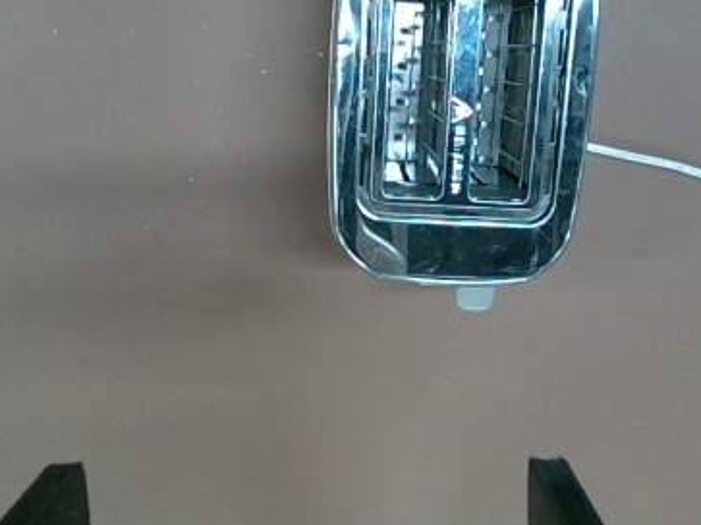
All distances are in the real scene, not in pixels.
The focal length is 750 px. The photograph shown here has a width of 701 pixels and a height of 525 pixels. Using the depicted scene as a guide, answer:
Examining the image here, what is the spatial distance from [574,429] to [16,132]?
55.3cm

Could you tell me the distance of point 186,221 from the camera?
64.0 centimetres

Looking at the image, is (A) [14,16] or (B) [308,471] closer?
(A) [14,16]

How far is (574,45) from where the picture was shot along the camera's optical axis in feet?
1.40

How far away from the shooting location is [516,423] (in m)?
0.69

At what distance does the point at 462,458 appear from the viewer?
69.7 cm

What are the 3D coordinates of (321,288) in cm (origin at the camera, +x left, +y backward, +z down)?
(2.5, -65.5, 2.2)

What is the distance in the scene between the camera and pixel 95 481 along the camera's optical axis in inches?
27.84

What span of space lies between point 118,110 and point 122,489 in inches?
13.71

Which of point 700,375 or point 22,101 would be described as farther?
point 700,375

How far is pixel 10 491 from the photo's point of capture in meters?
0.71

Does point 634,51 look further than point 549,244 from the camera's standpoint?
Yes

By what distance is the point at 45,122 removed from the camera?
61.9cm

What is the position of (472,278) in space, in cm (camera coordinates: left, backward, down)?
(-7.5, -46.4, 1.0)

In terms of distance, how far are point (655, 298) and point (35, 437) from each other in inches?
22.45

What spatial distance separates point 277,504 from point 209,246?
25.3 centimetres

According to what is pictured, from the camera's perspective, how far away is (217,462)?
2.299 feet
